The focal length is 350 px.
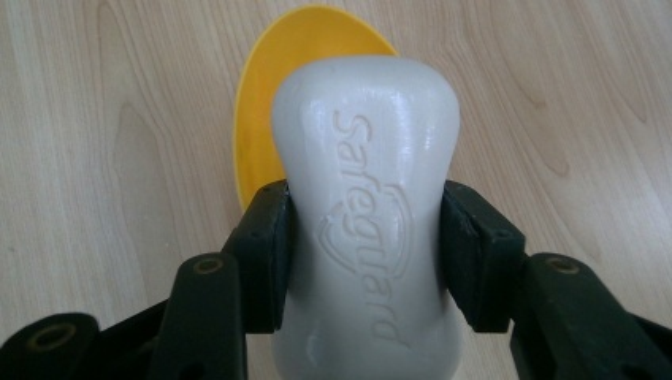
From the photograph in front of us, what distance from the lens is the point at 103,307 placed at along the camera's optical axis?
0.16 metres

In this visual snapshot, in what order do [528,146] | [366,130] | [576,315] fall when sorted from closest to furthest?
[576,315] < [366,130] < [528,146]

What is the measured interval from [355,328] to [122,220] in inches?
5.51

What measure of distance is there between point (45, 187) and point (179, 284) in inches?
6.09

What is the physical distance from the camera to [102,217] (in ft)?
0.55

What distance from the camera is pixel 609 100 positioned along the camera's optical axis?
0.21 meters

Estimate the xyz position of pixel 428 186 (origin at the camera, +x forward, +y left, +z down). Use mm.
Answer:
(86, -23, -1)

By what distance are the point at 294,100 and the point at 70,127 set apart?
0.15 meters

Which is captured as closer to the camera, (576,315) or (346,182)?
(576,315)

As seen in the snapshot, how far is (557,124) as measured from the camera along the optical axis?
0.658 feet

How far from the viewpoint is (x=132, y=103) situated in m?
0.18

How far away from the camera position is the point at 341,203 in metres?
0.08

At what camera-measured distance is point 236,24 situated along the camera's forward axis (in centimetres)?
18.9

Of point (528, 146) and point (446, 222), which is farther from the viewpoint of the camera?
point (528, 146)

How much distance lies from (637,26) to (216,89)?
26.2 centimetres

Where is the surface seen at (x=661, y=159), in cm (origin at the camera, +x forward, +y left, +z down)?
(20.4, -19.4, -1.8)

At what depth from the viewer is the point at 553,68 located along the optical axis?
0.677ft
